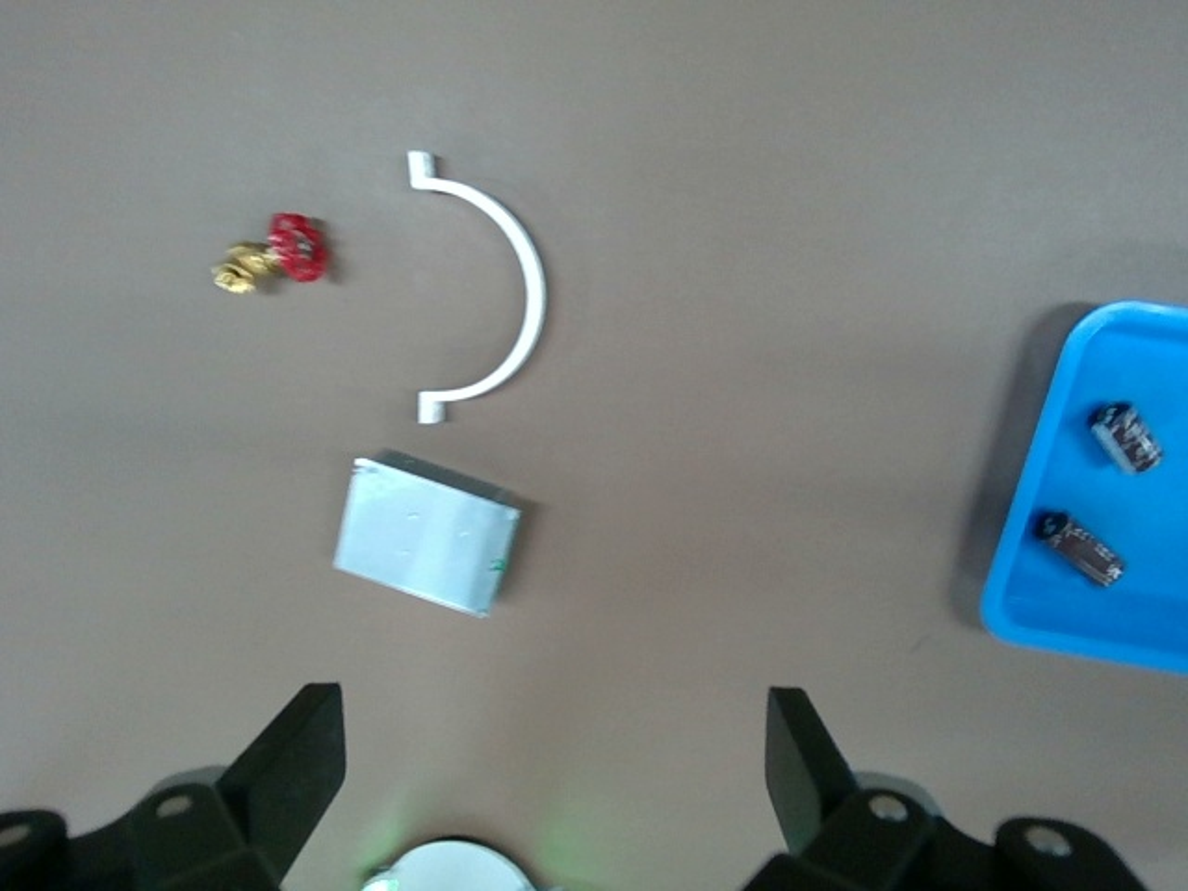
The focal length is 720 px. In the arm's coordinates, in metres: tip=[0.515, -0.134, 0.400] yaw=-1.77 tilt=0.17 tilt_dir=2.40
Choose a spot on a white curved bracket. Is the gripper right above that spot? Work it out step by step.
White curved bracket: pixel (422, 171)
Going straight down, the gripper lands at: (633, 410)
Gap right in the picture ≈ -0.148 m
Gap up in the picture ≈ 0.176 m
Picture right, in the arm's axes = (cos(yaw), sin(yaw)) = (cos(-1.77), sin(-1.77)) = (-0.198, -0.980)
Picture up, in the arm's axes = (-sin(yaw), cos(yaw)) = (0.980, -0.198)
Move = gap right × picture right + gap up × picture up = -0.148 × (-0.198, -0.980) + 0.176 × (0.980, -0.198) = (0.202, 0.110) m
Goal = tip + move = (0.515, -0.134) + (0.202, 0.110) = (0.717, -0.024) m
Length of the move = √(0.202² + 0.110²) = 0.230 m
Lined up (within 0.02 m)? 0.230 ≥ 0.02, so no
